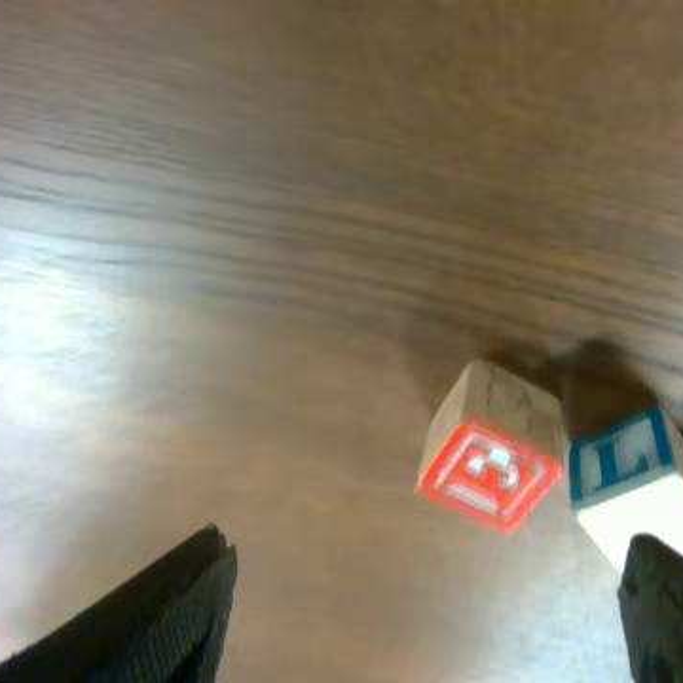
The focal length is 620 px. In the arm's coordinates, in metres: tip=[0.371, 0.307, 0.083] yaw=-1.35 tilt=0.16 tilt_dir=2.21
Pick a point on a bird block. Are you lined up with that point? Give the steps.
Bird block: pixel (498, 443)
Going straight down, the gripper lands at: (473, 311)
Error right in the image ≈ 0.009 m
Error up in the image ≈ -0.023 m
Image right, in the arm's axes = (cos(yaw), sin(yaw)) = (cos(-1.35), sin(-1.35)) = (0.219, -0.976)
Image up, in the arm's axes = (-sin(yaw), cos(yaw)) = (0.976, 0.219)
Move = error right × image right + error up × image up = 0.009 × (0.219, -0.976) + (-0.023) × (0.976, 0.219) = (-0.020, -0.014) m
New position = tip + move = (0.371, 0.307) + (-0.020, -0.014) = (0.351, 0.293) m
Length of the move = √((-0.020)² + (-0.014)²) = 0.024 m
Lined up (within 0.02 m)? 0.024 ≥ 0.02, so no
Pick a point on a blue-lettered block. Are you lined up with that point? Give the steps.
Blue-lettered block: pixel (638, 477)
Going straight down, the gripper lands at: (473, 311)
Error right in the image ≈ 0.046 m
Error up in the image ≈ -0.032 m
Image right, in the arm's axes = (cos(yaw), sin(yaw)) = (cos(-1.35), sin(-1.35)) = (0.219, -0.976)
Image up, in the arm's axes = (-sin(yaw), cos(yaw)) = (0.976, 0.219)
Move = error right × image right + error up × image up = 0.046 × (0.219, -0.976) + (-0.032) × (0.976, 0.219) = (-0.021, -0.052) m
New position = tip + move = (0.371, 0.307) + (-0.021, -0.052) = (0.350, 0.255) m
Length of the move = √((-0.021)² + (-0.052)²) = 0.056 m
Lined up (within 0.02 m)? 0.056 ≥ 0.02, so no
